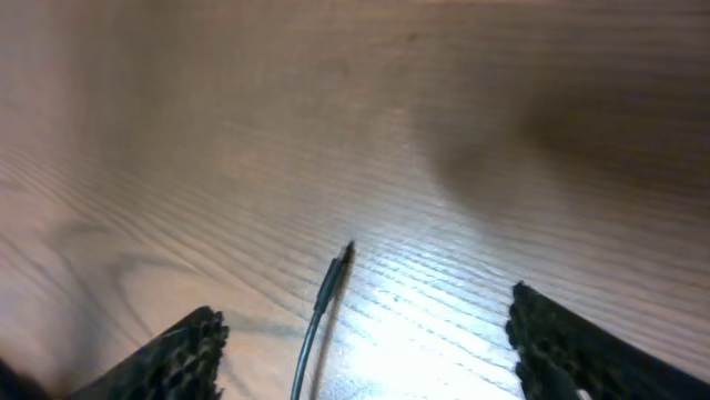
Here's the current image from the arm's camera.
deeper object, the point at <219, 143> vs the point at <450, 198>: point at <219, 143>
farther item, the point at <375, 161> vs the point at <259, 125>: point at <259, 125>
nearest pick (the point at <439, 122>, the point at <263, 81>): point at <439, 122>
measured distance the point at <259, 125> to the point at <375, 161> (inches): 3
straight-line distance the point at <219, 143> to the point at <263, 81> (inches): 2
